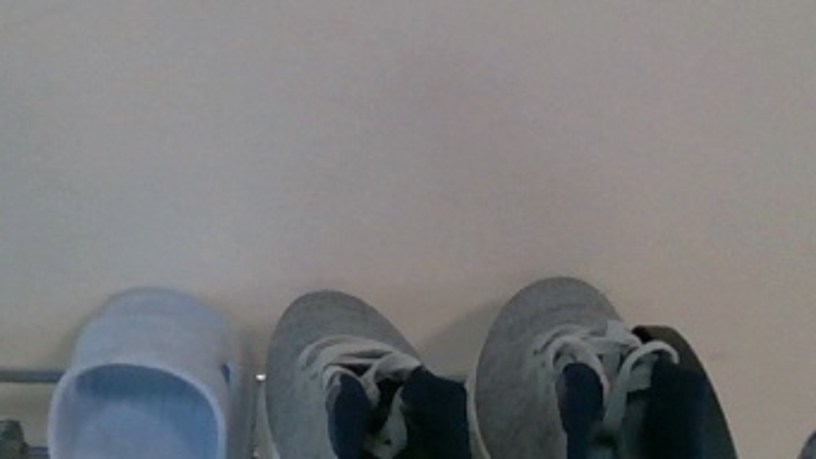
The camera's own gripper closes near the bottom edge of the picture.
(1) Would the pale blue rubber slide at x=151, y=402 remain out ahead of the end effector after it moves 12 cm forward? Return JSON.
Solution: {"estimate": true}
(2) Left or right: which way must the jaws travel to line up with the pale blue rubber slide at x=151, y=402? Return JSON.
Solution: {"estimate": "left"}
